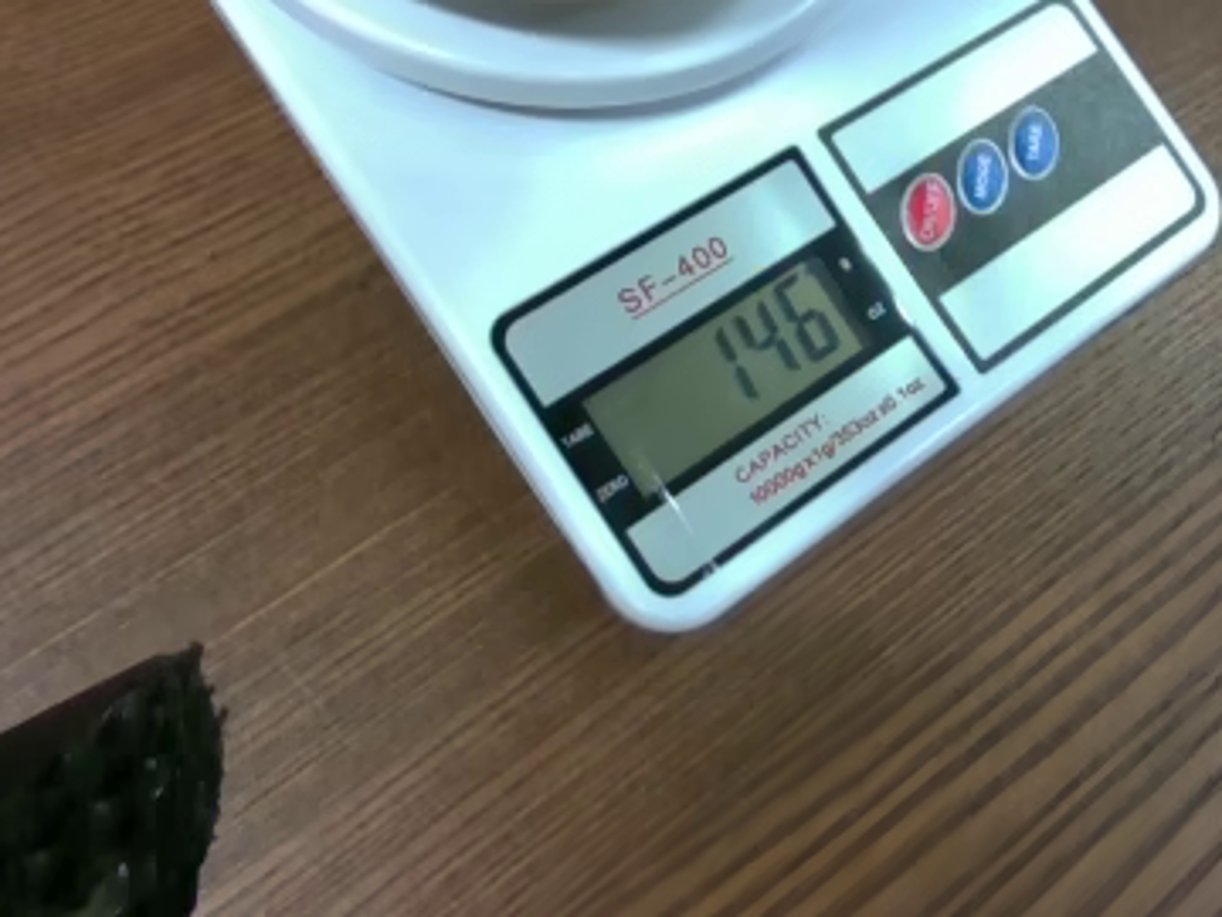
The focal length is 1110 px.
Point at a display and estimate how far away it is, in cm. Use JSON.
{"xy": [741, 365], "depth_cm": 19.7}
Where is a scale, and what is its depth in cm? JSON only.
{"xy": [765, 202], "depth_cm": 20.5}
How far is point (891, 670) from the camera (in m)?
0.206
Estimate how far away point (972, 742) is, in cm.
20.5
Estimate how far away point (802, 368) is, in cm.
20.0
